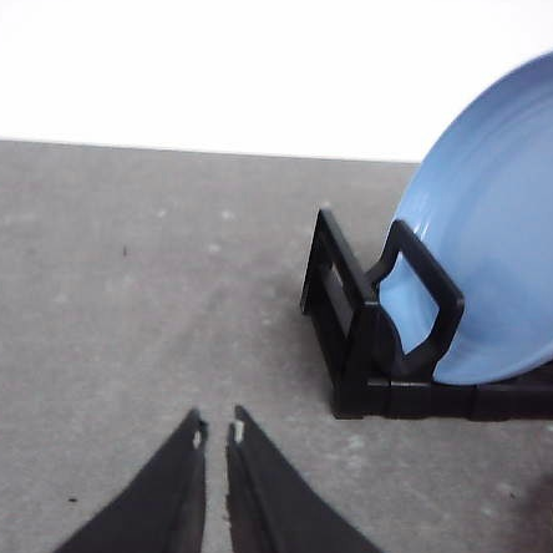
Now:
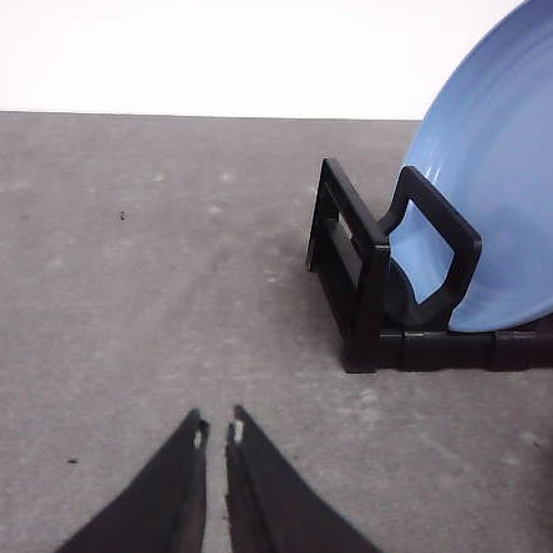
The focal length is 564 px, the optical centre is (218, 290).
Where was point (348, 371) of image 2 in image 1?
[337, 417]
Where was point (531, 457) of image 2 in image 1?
[506, 508]
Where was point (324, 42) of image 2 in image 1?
[324, 86]
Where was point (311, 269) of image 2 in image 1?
[305, 312]
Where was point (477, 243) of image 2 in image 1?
[460, 302]
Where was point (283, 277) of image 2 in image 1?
[278, 319]
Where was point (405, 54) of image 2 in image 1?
[401, 99]
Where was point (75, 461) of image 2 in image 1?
[75, 500]
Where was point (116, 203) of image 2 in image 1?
[120, 238]
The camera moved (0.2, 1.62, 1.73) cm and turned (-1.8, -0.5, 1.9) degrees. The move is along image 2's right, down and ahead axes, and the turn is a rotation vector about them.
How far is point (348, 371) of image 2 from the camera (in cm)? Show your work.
Same point in image 1: (337, 417)
Lens distortion: small
Corrected for the turn = (337, 417) rotated by (1.8, 0.5, -1.9) degrees = (345, 395)
Shift in y = 395 − 371 = 24 px
Pixels from centre = 395 − 290 = 105 px
Depth = (focal length × move down − pixels from centre × move ahead) ÷ shift = (564 × 1.62 − 105 × 1.73) ÷ 24 = (913.68 − 181.65) ÷ 24 = 732.03 ÷ 24 = 30.5 cm
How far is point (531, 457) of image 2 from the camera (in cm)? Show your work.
Same point in image 1: (506, 508)
Lens distortion: small
Corrected for the turn = (506, 508) rotated by (1.8, 0.5, -1.9) degrees = (516, 479)
Shift in y = 479 − 457 = 22 px
Pixels from centre = 479 − 290 = 189 px
Depth = (focal length × move down − pixels from centre × move ahead) ÷ shift = (564 × 1.62 − 189 × 1.73) ÷ 22 = (913.68 − 326.97) ÷ 22 = 586.71 ÷ 22 = 26.7 cm
